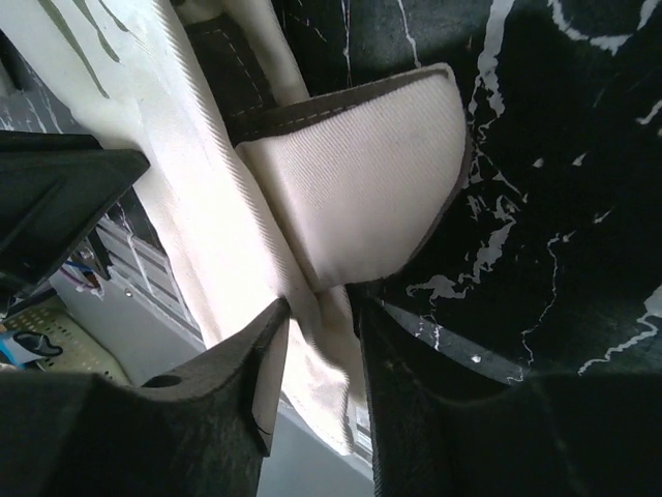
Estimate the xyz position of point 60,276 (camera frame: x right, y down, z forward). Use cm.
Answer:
(-39.2, 3.5, 58.0)

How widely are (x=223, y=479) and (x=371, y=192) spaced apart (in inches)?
2.74

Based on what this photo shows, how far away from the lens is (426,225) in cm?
10.7

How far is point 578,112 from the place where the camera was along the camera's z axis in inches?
3.25

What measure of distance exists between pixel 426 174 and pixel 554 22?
38mm

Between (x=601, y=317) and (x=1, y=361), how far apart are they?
2.619 feet

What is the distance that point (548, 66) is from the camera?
0.08m

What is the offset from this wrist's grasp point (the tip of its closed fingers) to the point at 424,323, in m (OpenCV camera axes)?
(0.036, 0.006, -0.002)

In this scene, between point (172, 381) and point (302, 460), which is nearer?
point (172, 381)

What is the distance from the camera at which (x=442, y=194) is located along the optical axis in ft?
0.33

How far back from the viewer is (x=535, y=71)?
8.4cm

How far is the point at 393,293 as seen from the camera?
0.489 ft

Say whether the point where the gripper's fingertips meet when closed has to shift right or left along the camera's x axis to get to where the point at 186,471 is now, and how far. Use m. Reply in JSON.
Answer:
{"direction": "left", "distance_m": 0.018}

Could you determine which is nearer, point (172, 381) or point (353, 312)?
point (172, 381)

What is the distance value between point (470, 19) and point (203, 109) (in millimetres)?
67

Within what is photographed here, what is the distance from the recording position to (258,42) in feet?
0.39

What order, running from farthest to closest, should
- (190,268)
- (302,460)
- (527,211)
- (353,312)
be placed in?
(302,460) > (190,268) > (353,312) > (527,211)

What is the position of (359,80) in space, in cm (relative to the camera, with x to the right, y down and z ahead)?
(0.8, -4.7, 11.1)

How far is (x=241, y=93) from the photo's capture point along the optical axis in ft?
0.42

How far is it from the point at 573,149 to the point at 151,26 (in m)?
0.11

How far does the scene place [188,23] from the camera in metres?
0.12

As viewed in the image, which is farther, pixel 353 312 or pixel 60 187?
pixel 60 187

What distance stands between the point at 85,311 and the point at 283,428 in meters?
0.45

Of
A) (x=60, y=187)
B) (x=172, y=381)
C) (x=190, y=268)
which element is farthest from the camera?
(x=190, y=268)

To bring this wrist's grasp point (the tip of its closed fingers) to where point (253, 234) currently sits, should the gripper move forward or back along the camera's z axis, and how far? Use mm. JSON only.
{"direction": "back", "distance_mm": 31}

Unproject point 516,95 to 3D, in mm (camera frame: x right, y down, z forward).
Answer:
(41, -34, 88)

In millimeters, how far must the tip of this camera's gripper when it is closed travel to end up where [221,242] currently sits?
61
